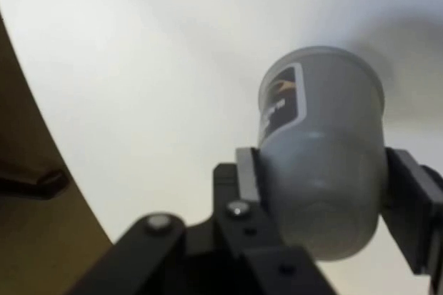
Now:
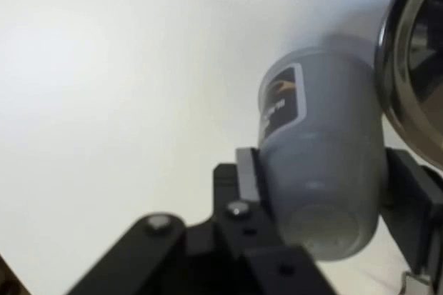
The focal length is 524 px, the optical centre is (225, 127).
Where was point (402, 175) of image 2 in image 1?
on the gripper
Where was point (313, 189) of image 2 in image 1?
moved
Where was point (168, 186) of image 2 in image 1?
[258, 24]
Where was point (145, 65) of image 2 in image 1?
out of view
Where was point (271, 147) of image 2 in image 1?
moved
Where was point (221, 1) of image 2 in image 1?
out of view
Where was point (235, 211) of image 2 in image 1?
on the gripper
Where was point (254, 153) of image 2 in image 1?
on the gripper
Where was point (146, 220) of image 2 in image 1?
on the gripper
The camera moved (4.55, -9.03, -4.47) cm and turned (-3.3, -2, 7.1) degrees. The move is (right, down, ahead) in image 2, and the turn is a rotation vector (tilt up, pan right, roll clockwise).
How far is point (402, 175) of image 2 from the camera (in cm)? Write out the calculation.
Match in image 1: it moves with the camera, so can't triangulate
Depth by eye ≈ 15.1 cm
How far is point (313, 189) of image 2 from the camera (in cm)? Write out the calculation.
Match in image 1: it moved, so can't triangulate
Depth by eye ≈ 14.5 cm
